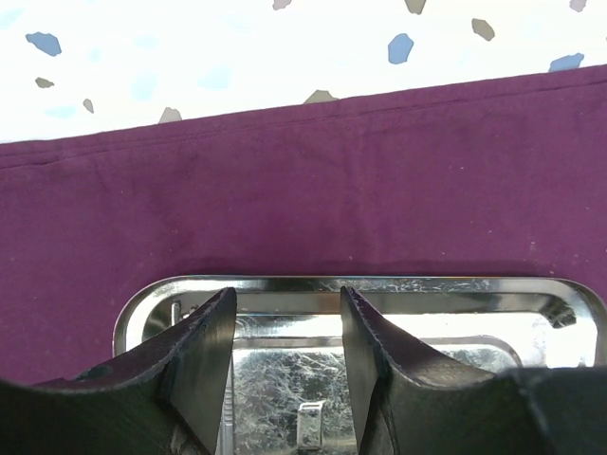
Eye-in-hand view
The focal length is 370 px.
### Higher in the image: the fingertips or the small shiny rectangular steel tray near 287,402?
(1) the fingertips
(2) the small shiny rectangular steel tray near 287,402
1

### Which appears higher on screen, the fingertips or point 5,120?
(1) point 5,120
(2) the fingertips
1

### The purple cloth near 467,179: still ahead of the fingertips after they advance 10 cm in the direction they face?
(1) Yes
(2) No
2

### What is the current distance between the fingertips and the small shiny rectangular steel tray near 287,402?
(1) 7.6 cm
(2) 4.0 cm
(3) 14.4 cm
1

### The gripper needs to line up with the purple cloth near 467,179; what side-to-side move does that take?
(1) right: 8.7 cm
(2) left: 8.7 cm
1

